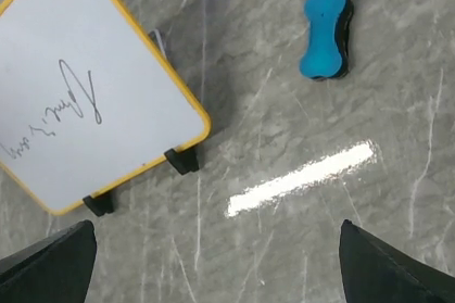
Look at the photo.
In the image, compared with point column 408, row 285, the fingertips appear higher.
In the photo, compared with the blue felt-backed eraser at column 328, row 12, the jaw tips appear lower.
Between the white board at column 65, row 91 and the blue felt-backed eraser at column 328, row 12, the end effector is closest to the blue felt-backed eraser.
